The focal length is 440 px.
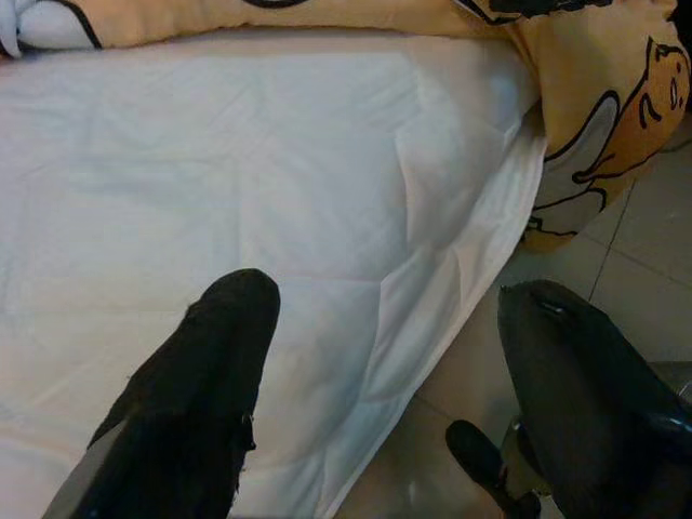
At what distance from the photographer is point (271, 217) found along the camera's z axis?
0.929 ft

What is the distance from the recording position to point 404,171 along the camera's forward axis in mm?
328

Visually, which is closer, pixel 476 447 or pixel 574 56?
pixel 574 56

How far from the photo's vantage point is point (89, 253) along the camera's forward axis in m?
0.258

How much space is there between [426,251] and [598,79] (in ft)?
0.802

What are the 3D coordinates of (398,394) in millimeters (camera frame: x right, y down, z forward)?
(35, 96, 315)

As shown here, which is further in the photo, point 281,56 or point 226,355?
point 281,56

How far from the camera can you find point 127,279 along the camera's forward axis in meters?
0.252

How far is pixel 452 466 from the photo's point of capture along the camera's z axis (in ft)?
2.592

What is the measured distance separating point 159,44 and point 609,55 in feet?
1.304

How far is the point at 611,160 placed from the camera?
48.6cm

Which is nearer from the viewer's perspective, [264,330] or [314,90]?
[264,330]

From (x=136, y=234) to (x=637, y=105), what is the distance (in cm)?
47.9

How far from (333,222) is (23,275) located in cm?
18.3

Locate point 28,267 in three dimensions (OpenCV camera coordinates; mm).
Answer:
(-184, 4, 250)

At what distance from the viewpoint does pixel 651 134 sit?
48.4cm

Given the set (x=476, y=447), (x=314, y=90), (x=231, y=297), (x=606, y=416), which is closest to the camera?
(x=606, y=416)

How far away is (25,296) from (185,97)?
171 millimetres

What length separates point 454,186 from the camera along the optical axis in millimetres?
360

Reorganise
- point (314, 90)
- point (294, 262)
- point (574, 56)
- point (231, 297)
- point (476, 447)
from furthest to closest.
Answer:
point (476, 447), point (574, 56), point (314, 90), point (294, 262), point (231, 297)

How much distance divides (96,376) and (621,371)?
24.1cm

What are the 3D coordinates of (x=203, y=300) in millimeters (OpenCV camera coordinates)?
(-29, 8, 88)

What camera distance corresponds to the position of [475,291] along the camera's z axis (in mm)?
383
